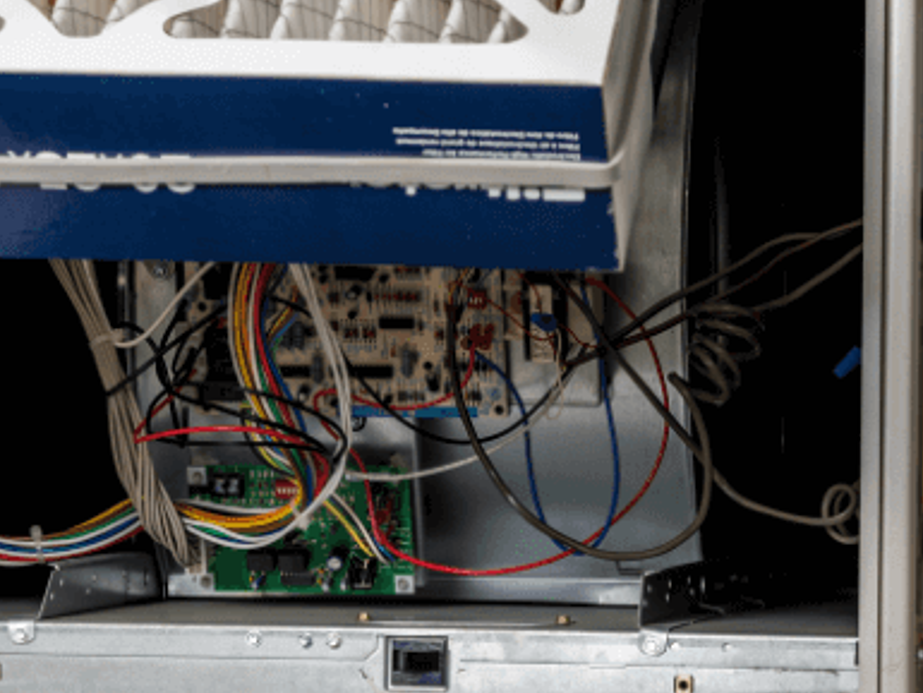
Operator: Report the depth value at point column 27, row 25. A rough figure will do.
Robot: Approx. 4 feet.
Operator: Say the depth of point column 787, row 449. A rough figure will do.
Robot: Approx. 6 feet.
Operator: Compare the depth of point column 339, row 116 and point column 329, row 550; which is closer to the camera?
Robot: Point column 339, row 116.
